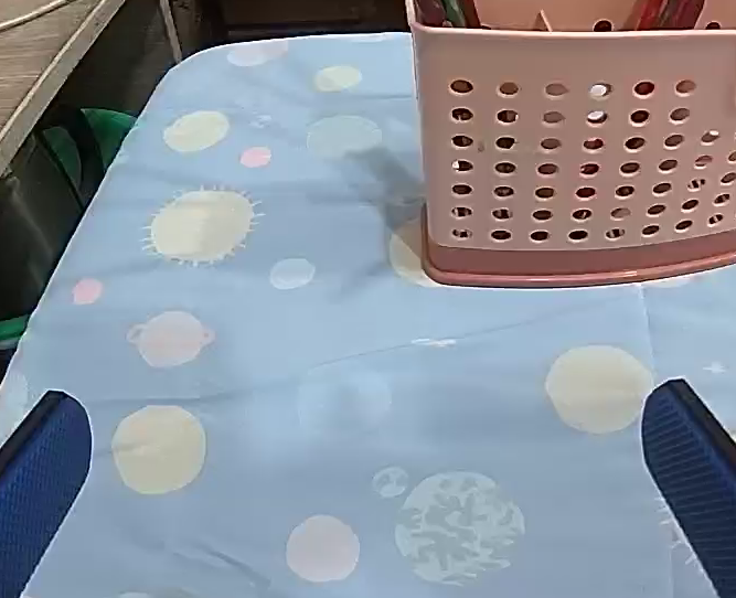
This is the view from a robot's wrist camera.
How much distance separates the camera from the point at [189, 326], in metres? 0.344 m.
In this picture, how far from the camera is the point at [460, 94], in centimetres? 26.3 cm.
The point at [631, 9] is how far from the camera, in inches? 11.2 in.
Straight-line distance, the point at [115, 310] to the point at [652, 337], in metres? 0.280 m.
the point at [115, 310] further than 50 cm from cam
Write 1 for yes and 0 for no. 0
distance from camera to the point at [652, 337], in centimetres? 31.5 cm.
